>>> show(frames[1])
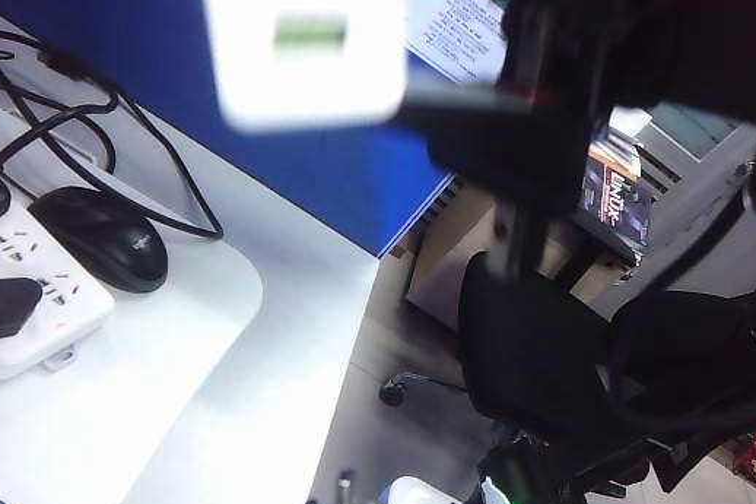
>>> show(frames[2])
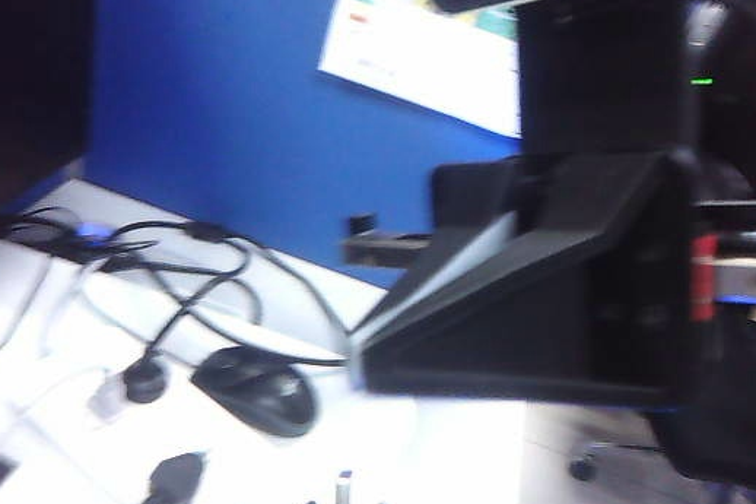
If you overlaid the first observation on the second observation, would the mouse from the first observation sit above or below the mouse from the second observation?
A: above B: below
A
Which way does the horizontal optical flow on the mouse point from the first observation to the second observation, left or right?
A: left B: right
B
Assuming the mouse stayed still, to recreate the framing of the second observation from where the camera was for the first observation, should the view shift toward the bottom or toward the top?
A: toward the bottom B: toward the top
B
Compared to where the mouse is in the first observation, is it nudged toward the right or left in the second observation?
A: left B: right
B
